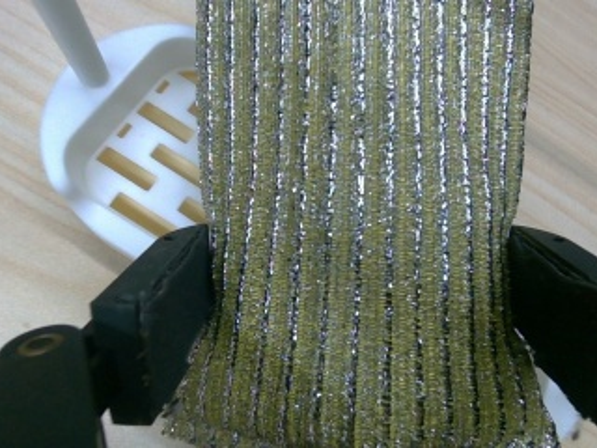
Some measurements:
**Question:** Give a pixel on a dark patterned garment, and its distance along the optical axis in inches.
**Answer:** not in the image

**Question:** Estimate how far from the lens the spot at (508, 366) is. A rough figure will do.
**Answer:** approximately 3 in

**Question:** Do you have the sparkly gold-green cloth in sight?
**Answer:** yep

